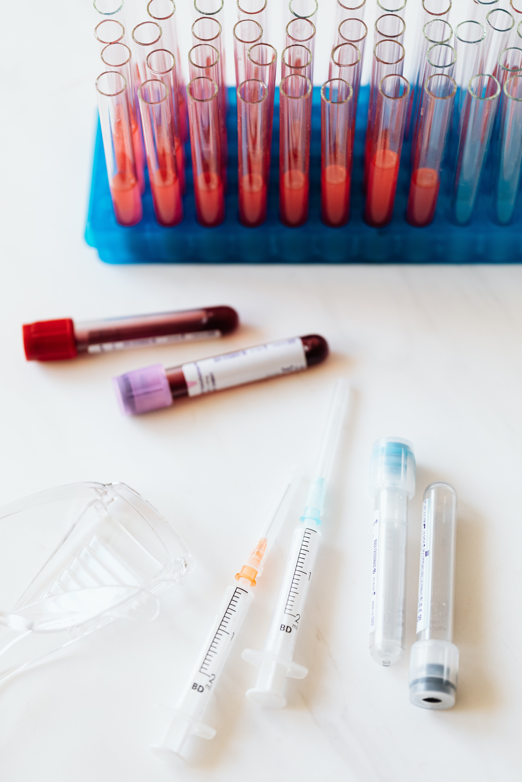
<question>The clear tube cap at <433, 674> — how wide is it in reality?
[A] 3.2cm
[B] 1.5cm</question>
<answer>B</answer>
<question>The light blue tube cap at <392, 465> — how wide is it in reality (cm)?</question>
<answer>1.5cm</answer>
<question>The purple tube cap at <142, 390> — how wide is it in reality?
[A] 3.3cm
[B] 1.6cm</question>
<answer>B</answer>
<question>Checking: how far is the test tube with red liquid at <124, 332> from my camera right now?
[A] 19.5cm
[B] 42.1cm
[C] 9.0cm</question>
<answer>B</answer>
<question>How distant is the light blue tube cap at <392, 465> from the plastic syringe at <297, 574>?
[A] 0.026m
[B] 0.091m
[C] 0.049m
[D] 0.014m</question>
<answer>C</answer>
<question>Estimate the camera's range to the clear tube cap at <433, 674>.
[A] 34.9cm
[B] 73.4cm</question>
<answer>A</answer>
